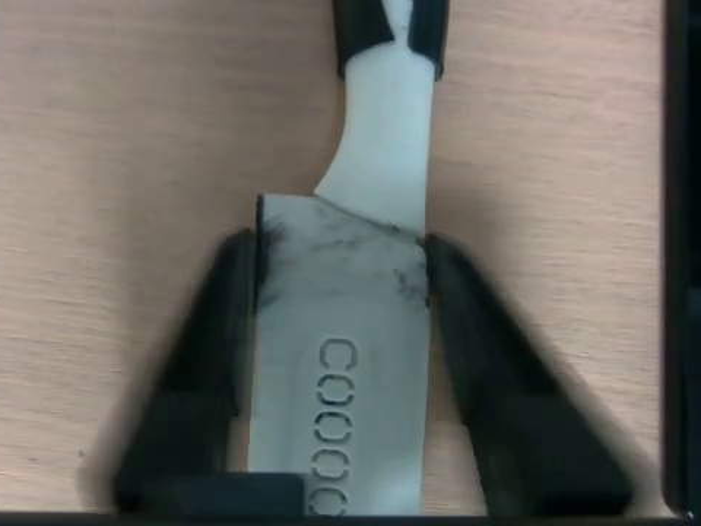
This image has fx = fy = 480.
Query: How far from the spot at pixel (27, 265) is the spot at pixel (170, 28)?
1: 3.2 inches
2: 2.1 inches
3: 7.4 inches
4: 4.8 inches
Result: 1: 3.2 inches
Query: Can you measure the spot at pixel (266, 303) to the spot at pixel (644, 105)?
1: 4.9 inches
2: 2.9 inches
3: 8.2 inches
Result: 1: 4.9 inches
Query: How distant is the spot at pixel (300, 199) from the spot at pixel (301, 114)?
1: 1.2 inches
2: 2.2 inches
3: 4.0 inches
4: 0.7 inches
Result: 1: 1.2 inches
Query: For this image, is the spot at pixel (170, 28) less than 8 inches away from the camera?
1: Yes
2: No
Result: 1: Yes
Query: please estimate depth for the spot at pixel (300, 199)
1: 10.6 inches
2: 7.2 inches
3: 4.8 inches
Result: 3: 4.8 inches
